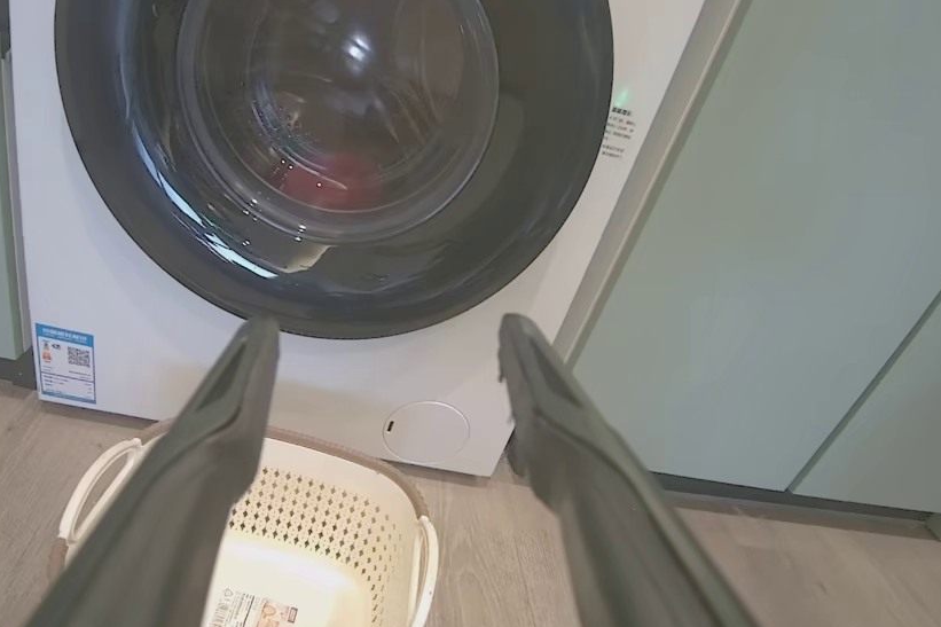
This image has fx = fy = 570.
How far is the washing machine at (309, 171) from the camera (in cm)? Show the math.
True size ≈ 61.8 cm
Edges: (15, 171), (628, 171)
Size in pixels = 628 − 15 = 613 px
Depth = focal length × true size / size in pixels = 570 × 61.8 / 613 = 57.5 cm
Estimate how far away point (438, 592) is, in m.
0.64
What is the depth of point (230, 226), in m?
0.58
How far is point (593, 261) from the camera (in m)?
0.63
